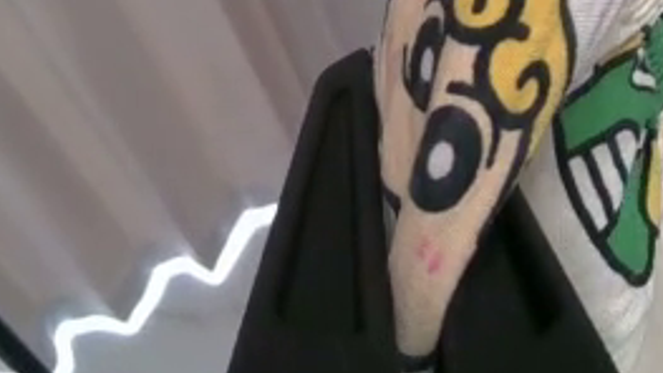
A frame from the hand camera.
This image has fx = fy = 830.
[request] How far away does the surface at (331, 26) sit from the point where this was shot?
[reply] 143.5 centimeters.
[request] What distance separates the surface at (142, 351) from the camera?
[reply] 160.3 centimeters.
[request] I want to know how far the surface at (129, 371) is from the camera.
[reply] 158.6 centimeters.
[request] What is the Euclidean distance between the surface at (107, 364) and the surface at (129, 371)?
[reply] 5.1 centimeters.
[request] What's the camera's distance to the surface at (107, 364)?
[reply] 160.1 centimeters.
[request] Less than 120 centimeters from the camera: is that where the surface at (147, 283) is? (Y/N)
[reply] N.
